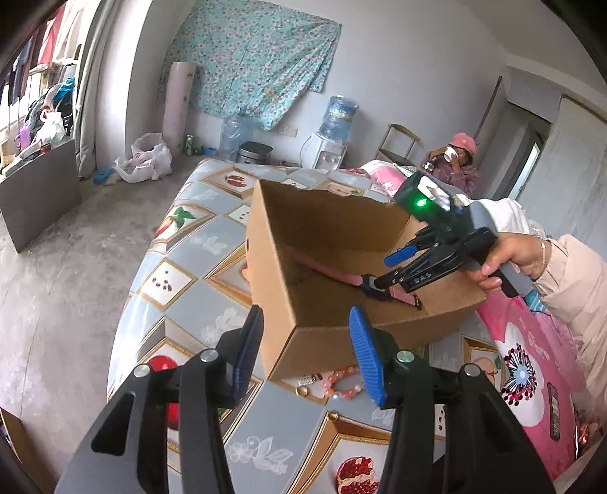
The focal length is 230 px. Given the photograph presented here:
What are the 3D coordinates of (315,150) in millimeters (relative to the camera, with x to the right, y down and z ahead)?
(94, -883, 1801)

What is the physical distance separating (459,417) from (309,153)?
2.051m

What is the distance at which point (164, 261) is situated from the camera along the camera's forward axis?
0.277 metres

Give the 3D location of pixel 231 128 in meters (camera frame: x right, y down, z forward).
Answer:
(-0.551, -0.973, 1.521)

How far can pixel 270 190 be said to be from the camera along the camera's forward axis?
29.5cm

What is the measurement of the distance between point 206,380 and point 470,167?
1.908m

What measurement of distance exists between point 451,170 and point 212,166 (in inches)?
60.52

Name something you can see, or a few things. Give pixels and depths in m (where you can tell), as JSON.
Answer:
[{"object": "pink bead bracelet", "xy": [342, 382]}, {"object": "cardboard box", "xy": [329, 218], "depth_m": 0.356}, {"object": "patterned tabletop", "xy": [197, 266], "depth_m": 0.290}]

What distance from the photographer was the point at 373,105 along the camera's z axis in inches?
66.38

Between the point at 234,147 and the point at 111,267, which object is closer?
the point at 111,267

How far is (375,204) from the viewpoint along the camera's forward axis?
1.186 ft

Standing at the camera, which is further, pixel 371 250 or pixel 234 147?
pixel 234 147

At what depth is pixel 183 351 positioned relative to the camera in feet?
0.661

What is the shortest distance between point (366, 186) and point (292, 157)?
4.782ft

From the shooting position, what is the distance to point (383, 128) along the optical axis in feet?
6.039

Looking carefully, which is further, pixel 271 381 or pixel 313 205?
pixel 313 205

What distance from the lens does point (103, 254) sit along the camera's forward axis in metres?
0.717

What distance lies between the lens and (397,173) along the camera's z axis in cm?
81.1
